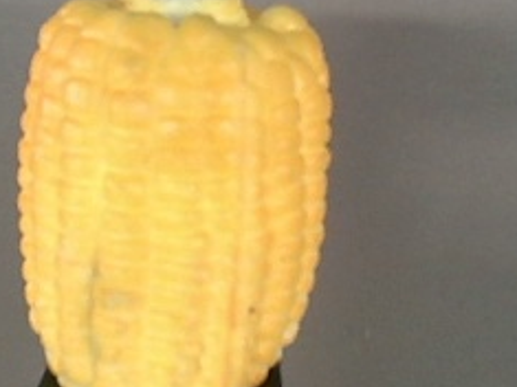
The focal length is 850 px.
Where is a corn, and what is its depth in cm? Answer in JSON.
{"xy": [179, 104], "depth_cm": 11.7}
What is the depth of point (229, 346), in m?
0.125
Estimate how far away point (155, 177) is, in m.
0.118
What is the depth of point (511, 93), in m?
0.232
